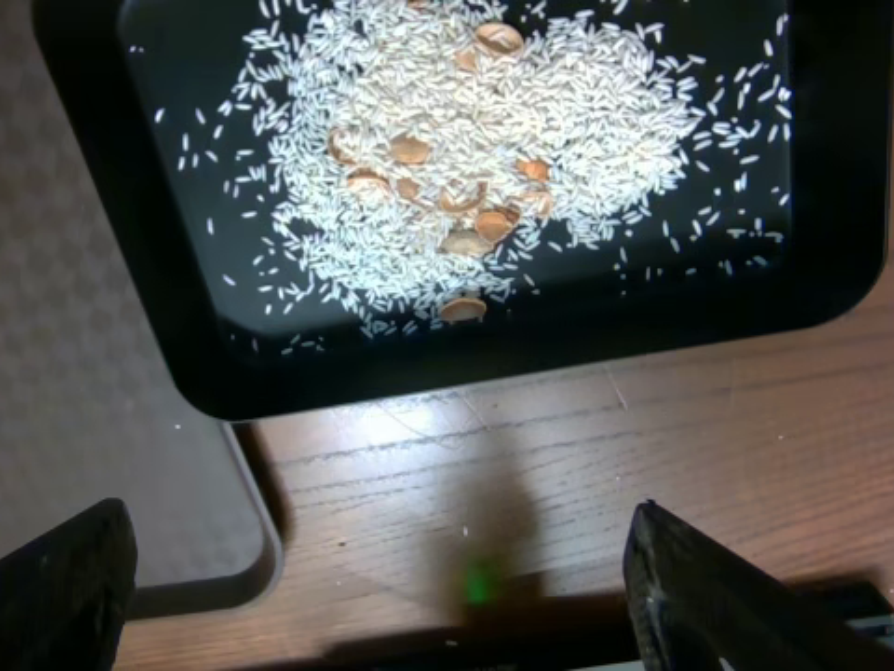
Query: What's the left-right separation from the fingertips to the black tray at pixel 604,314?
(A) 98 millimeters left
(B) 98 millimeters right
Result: B
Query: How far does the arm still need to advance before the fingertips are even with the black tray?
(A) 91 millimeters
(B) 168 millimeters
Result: B
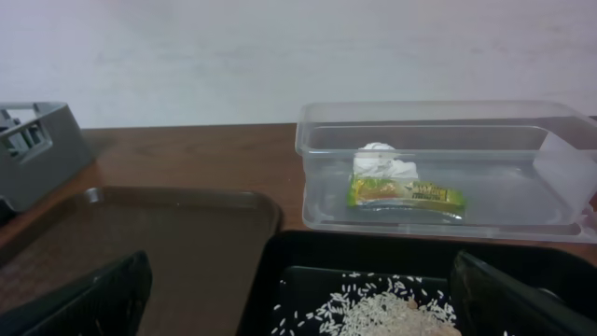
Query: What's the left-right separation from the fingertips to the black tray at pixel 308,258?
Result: 11 millimeters right
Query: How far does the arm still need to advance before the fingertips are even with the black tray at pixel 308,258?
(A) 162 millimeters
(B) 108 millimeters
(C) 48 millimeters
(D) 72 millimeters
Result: A
